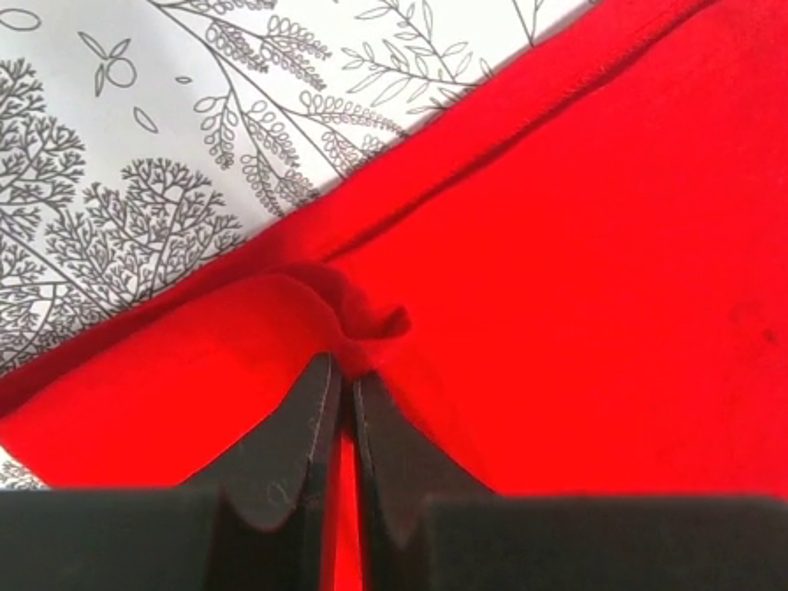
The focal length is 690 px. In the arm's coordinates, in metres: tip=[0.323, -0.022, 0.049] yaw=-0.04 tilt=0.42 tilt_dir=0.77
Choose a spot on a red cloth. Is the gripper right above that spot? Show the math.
Red cloth: at (634, 275)
Where the gripper would land: (324, 336)
Offset right in the image ≈ 0.097 m
Offset up in the image ≈ -0.008 m (measured parallel to the ground, though from here the point appears above the landing spot)
Image right, in the arm's axes = (cos(yaw), sin(yaw)) = (cos(-0.04), sin(-0.04)) = (0.999, -0.040)
Image up, in the arm's axes = (-sin(yaw), cos(yaw)) = (0.040, 0.999)
Move = offset right × image right + offset up × image up = 0.097 × (0.999, -0.040) + (-0.008) × (0.040, 0.999) = (0.097, -0.012) m
New position = tip + move = (0.323, -0.022) + (0.097, -0.012) = (0.420, -0.034) m
Length of the move = √(0.097² + (-0.012)²) = 0.098 m
Lined up (within 0.02 m)? 0.098 ≥ 0.02, so no
